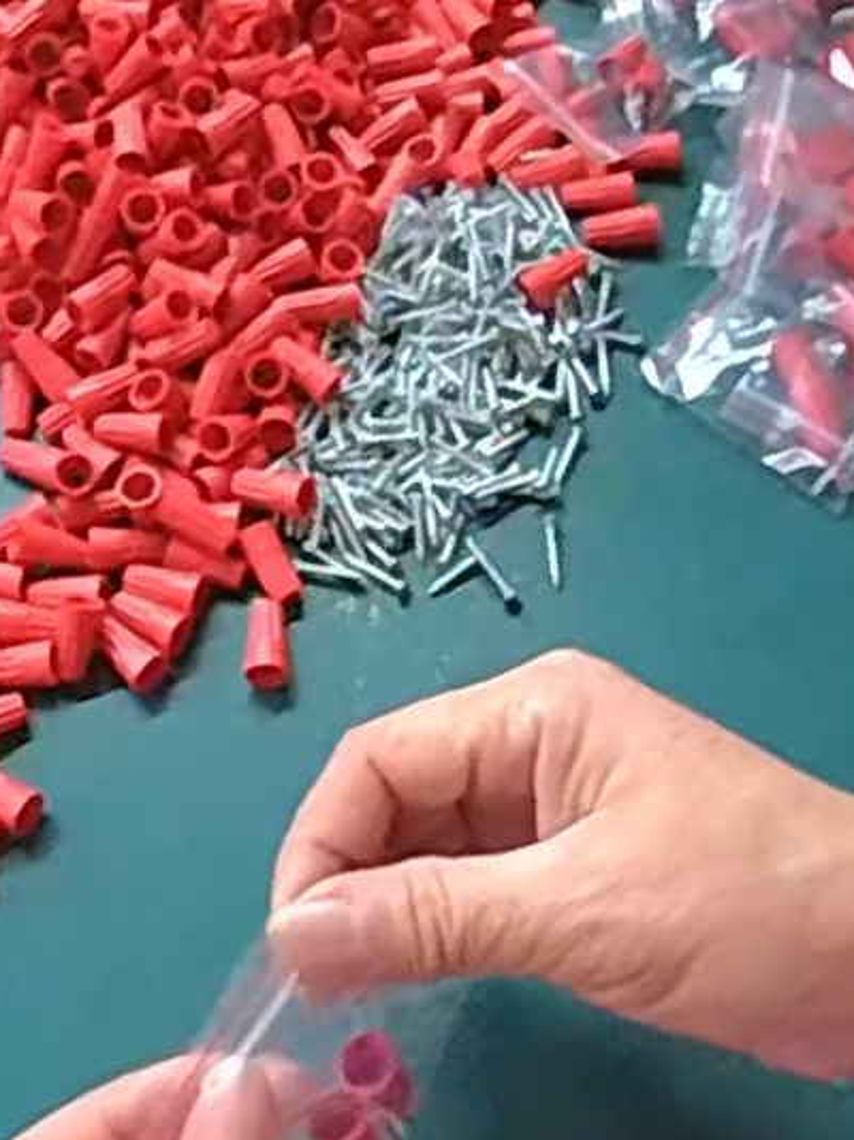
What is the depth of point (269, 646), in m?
0.387
